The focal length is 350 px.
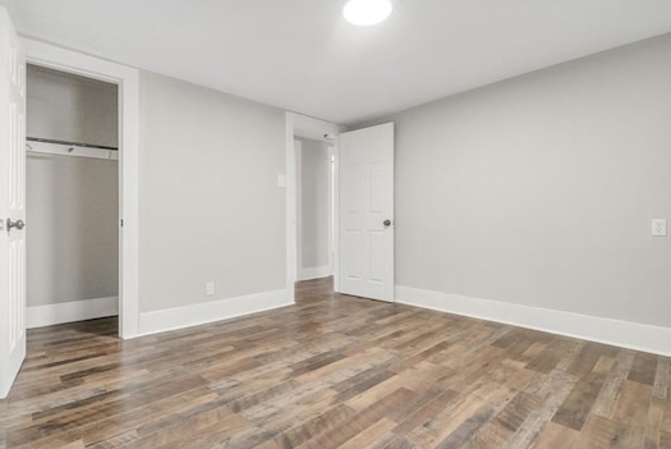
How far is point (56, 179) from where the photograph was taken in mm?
3142

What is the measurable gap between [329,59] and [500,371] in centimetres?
252

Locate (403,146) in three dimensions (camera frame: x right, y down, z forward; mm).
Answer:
(777, -903, 4070)

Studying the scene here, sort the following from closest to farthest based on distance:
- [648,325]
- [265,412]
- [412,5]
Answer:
[265,412], [412,5], [648,325]

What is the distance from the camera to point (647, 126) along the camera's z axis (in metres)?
2.57

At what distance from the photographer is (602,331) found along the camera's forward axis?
2738mm

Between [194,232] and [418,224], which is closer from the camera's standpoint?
[194,232]

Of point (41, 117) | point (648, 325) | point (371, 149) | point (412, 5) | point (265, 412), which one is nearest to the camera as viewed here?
point (265, 412)

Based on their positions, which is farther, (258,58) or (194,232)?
(194,232)

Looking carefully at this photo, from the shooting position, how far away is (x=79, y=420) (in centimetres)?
158

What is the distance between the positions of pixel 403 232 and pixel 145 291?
8.86 feet

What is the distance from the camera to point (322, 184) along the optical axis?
606cm

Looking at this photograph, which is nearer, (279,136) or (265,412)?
(265,412)

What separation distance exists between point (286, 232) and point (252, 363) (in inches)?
73.9

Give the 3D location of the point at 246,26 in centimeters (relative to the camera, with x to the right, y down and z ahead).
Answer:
(-59, -129, 226)

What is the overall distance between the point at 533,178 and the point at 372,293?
83.6 inches

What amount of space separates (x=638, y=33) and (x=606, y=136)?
2.25 ft

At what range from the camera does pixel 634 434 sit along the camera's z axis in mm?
1577

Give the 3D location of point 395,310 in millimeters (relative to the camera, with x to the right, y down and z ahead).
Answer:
(629, 907, 3717)

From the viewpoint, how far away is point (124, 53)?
102 inches

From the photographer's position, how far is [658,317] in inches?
99.4

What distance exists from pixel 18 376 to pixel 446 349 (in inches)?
109

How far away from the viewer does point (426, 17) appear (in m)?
2.20
